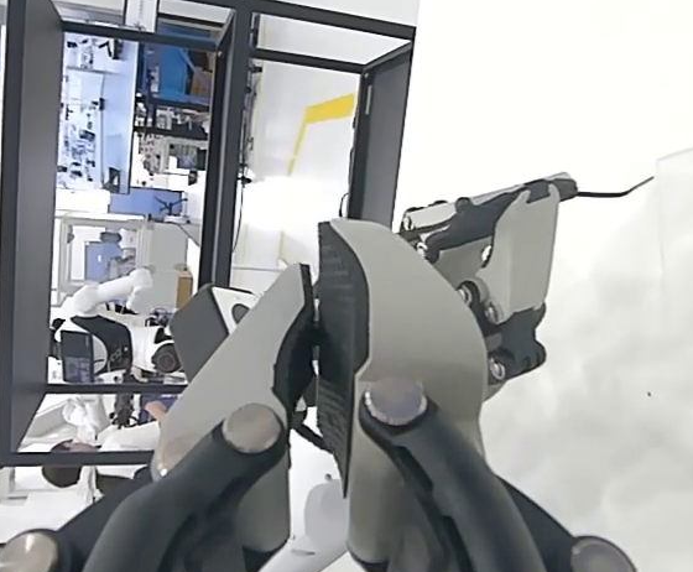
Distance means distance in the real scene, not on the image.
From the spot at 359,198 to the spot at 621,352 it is 92.7 cm.
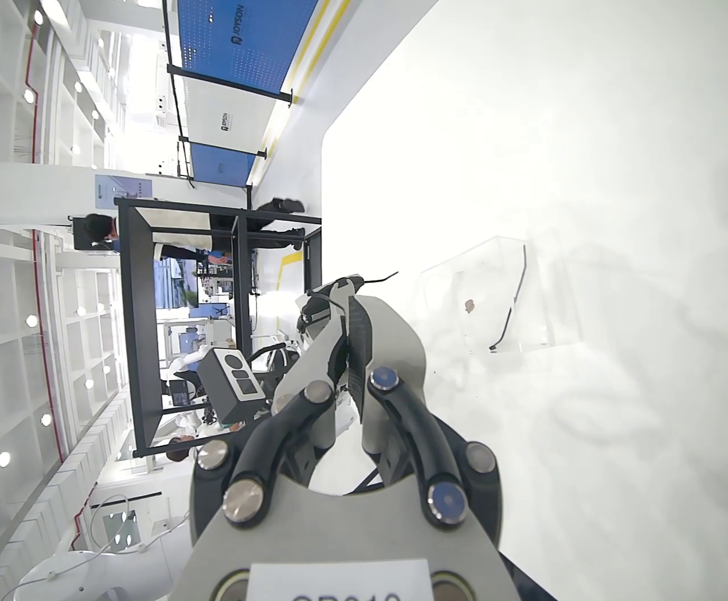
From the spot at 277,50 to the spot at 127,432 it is 602.0 cm.
